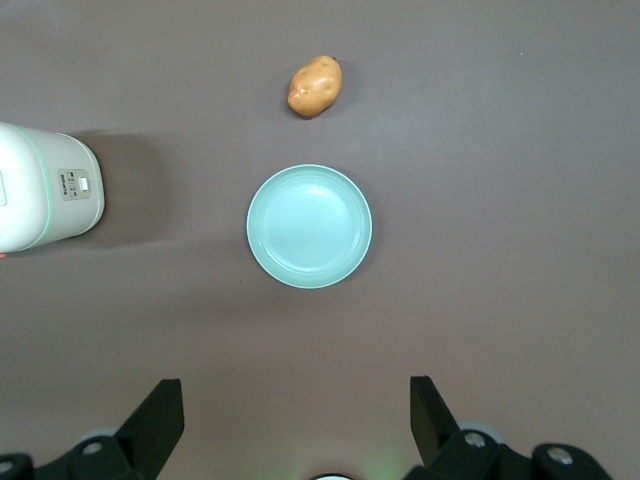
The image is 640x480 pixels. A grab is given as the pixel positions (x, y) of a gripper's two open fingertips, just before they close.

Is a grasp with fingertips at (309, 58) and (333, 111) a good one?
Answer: Yes

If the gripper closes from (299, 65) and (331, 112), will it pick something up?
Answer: Yes

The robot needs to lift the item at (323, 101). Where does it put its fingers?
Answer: [[300, 64], [331, 113]]

